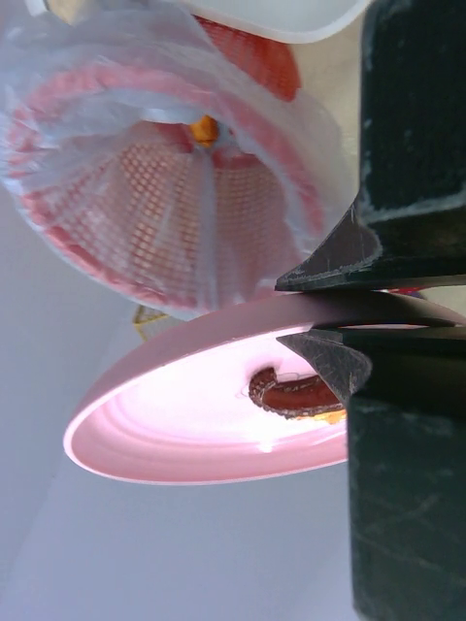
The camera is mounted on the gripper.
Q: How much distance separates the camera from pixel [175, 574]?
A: It's about 57.7 centimeters away.
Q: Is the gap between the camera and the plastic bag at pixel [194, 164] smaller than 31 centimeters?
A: No.
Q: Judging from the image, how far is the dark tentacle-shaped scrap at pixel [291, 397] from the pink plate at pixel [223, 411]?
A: That's roughly 4.6 centimeters.
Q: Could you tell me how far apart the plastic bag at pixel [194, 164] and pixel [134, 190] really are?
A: About 10.1 centimeters, straight-line.
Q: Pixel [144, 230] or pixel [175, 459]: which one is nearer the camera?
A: pixel [175, 459]
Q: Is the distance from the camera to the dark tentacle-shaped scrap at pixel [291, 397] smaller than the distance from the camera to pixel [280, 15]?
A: Yes.
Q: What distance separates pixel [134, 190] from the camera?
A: Around 40.4 centimeters.
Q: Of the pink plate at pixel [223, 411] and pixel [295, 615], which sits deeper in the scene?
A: The more distant is pixel [295, 615].
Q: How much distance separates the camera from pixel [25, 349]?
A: About 53.3 centimeters from the camera.
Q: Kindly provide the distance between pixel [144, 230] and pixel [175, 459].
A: It comes to 25.7 centimeters.
